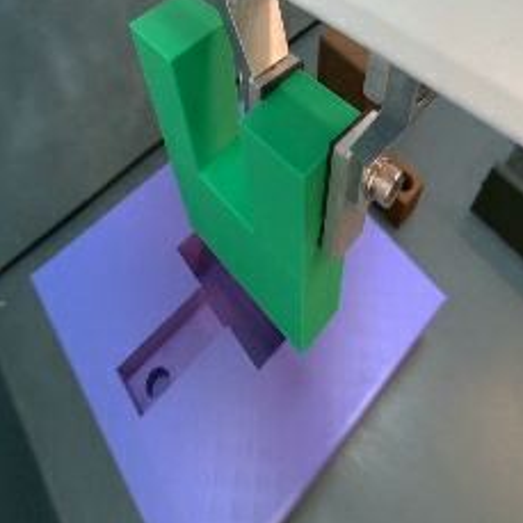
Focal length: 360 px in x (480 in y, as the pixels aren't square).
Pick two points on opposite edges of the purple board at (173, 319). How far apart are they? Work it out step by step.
Actual size ≈ 23.8 cm
Edge pixels: (73, 243), (338, 445)
Apparent size = sqrt((338 - 73)^2 + (445 - 243)^2) = 333 px
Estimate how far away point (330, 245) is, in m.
0.138
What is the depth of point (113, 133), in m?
0.373
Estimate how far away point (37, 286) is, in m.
0.276
